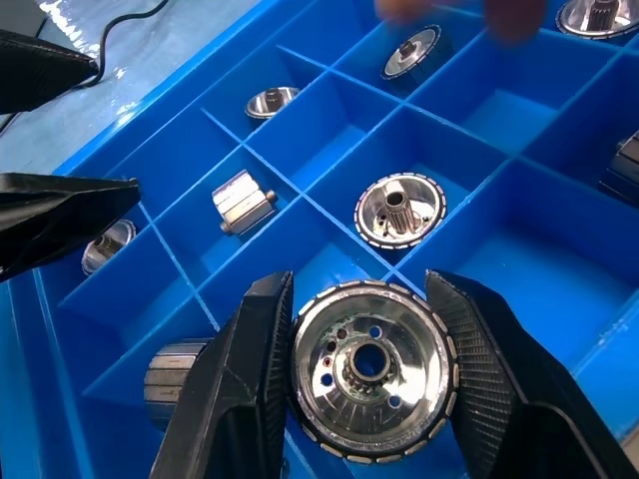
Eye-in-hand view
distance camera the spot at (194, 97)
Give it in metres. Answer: 0.210 metres
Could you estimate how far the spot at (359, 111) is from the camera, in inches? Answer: 7.9 inches
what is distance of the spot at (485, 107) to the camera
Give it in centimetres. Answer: 19.4 centimetres
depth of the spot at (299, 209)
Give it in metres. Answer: 0.162 metres
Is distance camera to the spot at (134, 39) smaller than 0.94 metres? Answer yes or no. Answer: Yes
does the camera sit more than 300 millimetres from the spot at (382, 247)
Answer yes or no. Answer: No
